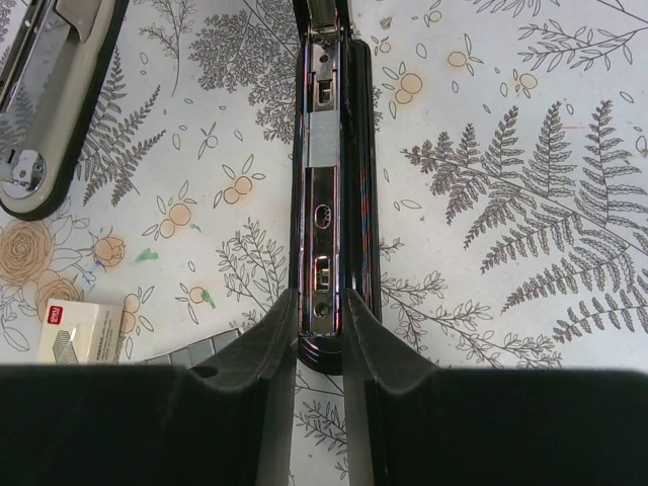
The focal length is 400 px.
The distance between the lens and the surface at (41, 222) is 22.2 cm.
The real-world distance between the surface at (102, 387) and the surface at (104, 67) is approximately 25.5 cm.
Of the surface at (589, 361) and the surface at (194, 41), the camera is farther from the surface at (194, 41).
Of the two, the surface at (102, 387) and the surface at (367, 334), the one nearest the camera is the surface at (102, 387).
